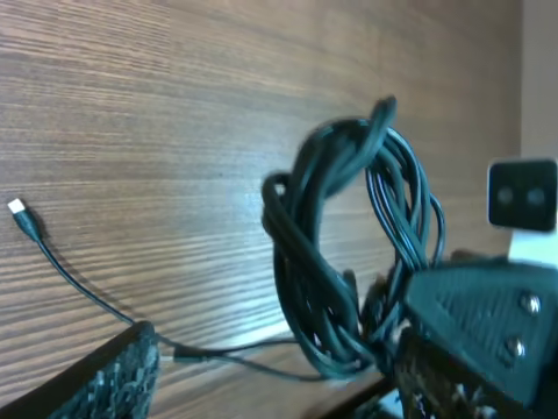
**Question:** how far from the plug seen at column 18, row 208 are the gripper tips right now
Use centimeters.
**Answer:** Around 21.7 cm to the plug seen at column 18, row 208.

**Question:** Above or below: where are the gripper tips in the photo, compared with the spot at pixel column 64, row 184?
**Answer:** In the photo, the gripper tips are below the spot at pixel column 64, row 184.

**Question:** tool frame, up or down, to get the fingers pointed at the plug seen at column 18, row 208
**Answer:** It's down.

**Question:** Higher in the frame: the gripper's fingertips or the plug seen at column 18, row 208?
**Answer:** The plug seen at column 18, row 208 is higher in the frame.

